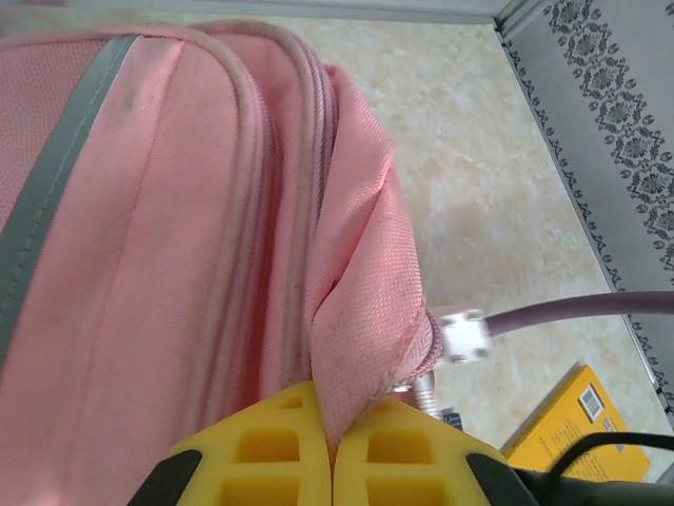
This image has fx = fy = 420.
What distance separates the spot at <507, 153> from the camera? 59.6 centimeters
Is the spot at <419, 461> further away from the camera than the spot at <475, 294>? No
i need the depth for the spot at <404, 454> 7.2 centimeters
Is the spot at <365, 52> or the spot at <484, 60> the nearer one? The spot at <365, 52>
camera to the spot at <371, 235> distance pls 8.3 centimeters
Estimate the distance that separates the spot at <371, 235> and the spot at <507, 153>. 58.8 centimeters
